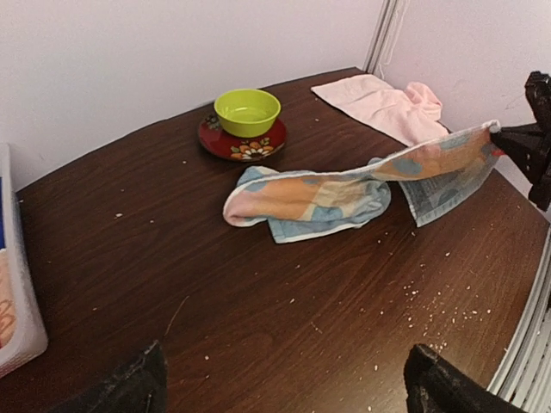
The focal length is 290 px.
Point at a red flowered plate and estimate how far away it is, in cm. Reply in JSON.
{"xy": [225, 145], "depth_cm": 47.4}
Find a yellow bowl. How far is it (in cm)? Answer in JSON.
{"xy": [247, 112], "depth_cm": 51.1}
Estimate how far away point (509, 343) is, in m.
0.32
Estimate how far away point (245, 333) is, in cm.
30.8
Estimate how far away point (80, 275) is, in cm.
31.1
